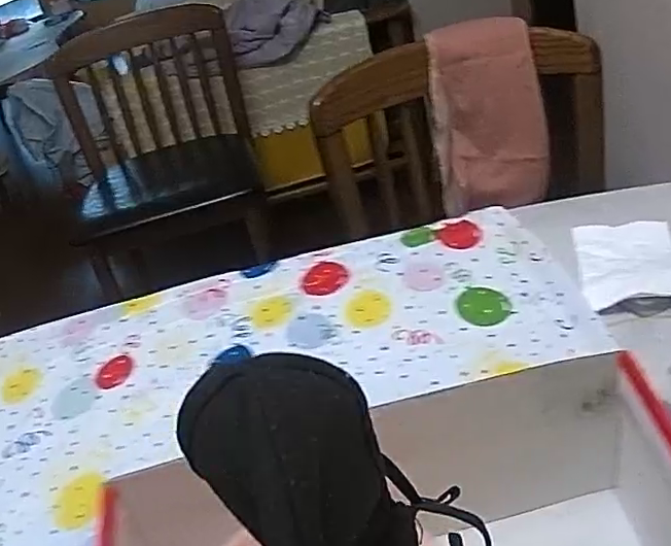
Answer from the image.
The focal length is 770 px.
What distance is pixel column 318, row 62 from the camera at (centimeters)?
Answer:
187.2 centimeters
What is the true 3D distance from pixel column 575, row 542 to pixel column 545, row 301 (centimeters)?
Answer:
22.1 centimeters
Compute the depth of pixel column 575, row 542 in camera coordinates. (in centimeters)
Answer:
38.7 centimeters
For this image, determine the depth of pixel column 371, row 362. (in centimeters)
Answer:
55.3 centimeters
is pixel column 529, row 282 closer than 33 centimeters to the camera
Answer:
no
Tell me the distance from the camera to pixel column 468, row 473. (in centimeters)
Answer:
38.9 centimeters
